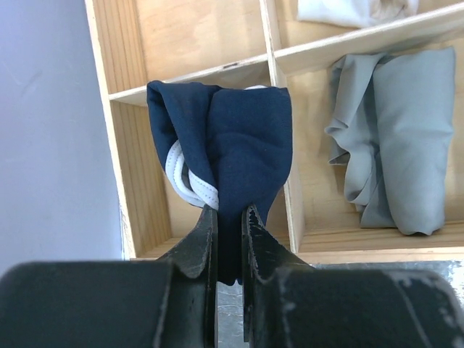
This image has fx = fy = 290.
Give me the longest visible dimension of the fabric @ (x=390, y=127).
97 millimeters

